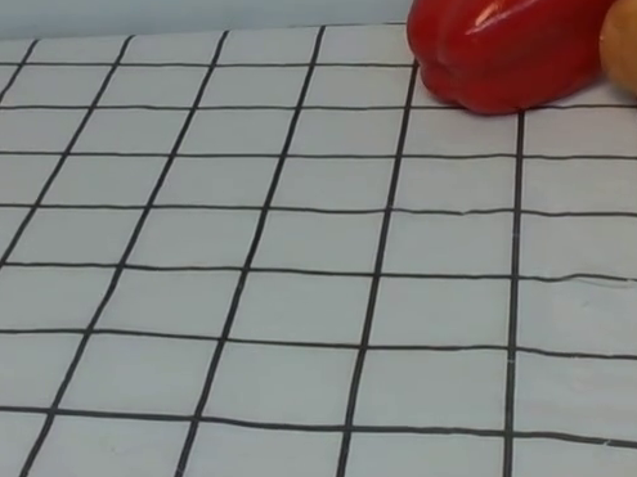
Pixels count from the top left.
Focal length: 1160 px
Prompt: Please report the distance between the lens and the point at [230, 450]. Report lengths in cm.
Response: 33.3

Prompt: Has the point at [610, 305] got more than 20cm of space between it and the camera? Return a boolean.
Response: true

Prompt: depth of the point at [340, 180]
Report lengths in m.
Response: 0.446

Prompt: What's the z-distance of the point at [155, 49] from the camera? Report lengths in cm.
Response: 54.5

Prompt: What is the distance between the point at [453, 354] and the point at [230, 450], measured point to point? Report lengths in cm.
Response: 7.8

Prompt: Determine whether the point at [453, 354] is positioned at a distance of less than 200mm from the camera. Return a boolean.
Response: false

